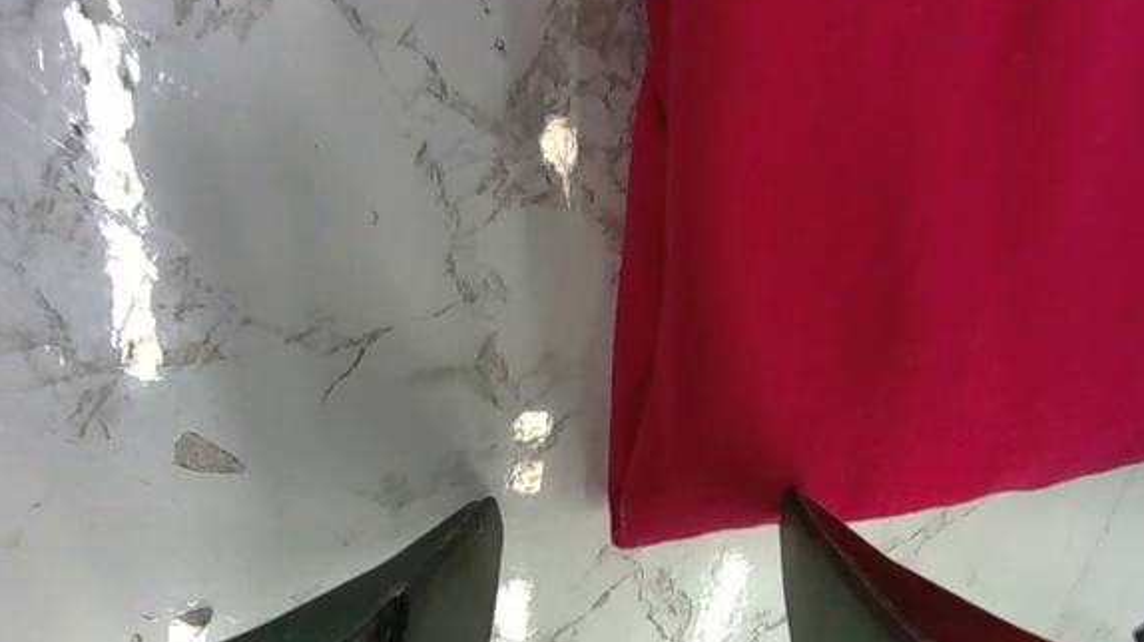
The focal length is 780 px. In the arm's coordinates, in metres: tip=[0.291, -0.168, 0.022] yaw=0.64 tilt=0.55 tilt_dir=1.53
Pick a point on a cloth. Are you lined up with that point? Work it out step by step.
Cloth: at (949, 234)
Spot straight below the gripper: (632, 513)
Offset right in the image ≈ 0.057 m
Offset up in the image ≈ 0.051 m
Image right, in the arm's axes = (cos(yaw), sin(yaw)) = (cos(0.64), sin(0.64)) = (0.802, 0.597)
Image up, in the arm's axes = (-sin(yaw), cos(yaw)) = (-0.597, 0.802)
Move = offset right × image right + offset up × image up = 0.057 × (0.802, 0.597) + 0.051 × (-0.597, 0.802) = (0.015, 0.075) m
Target = tip + move = (0.291, -0.168) + (0.015, 0.075) = (0.306, -0.093) m
Length of the move = √(0.015² + 0.075²) = 0.076 m
Lined up (within 0.02 m)? 0.076 ≥ 0.02, so no
